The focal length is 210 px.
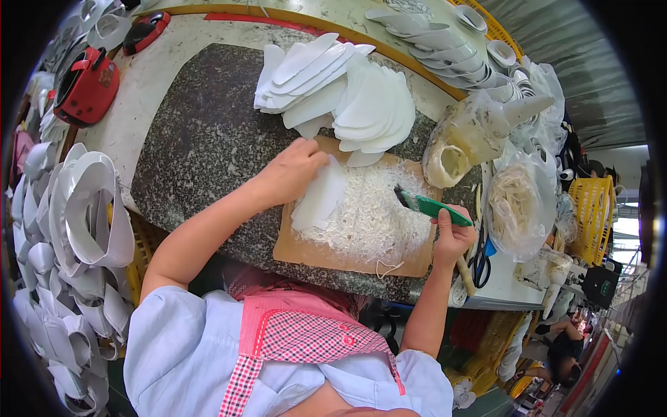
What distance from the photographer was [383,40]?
1.147 feet

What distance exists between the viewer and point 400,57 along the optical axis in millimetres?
377

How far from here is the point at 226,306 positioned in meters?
0.23

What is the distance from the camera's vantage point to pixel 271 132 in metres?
0.33

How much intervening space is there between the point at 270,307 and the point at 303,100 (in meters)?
0.30

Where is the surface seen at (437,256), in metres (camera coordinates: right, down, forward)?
(0.159, 0.062, 0.285)

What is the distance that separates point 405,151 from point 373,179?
92 millimetres

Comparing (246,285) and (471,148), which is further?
(246,285)

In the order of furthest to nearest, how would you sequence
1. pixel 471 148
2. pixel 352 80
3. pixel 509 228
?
1. pixel 509 228
2. pixel 471 148
3. pixel 352 80

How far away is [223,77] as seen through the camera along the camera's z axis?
294 millimetres

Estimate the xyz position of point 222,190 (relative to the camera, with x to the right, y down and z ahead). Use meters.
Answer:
(-0.173, -0.039, 0.316)

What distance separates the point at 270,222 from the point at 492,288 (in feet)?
2.06

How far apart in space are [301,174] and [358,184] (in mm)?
119

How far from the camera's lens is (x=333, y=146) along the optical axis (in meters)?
0.34

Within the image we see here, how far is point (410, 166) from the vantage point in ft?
1.22

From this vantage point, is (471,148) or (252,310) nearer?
(252,310)

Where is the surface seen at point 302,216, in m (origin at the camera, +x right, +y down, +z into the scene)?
(-0.043, 0.004, 0.335)

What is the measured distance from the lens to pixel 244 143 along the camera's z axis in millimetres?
319

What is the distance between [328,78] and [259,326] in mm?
349

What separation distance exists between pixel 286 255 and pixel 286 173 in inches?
5.49

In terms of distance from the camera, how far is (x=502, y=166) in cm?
39.9

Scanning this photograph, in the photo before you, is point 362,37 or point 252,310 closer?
point 252,310

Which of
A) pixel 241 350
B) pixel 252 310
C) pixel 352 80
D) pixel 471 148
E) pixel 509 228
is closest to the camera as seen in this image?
pixel 241 350
